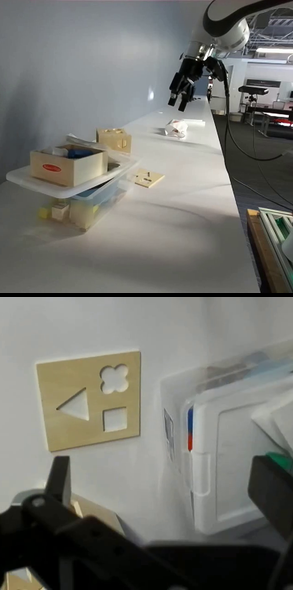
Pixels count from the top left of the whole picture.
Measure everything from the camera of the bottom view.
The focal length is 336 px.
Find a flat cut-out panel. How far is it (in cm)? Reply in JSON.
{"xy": [94, 402], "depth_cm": 44.1}
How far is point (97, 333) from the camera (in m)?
0.400
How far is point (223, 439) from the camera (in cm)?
38.2
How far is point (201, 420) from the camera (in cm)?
36.1
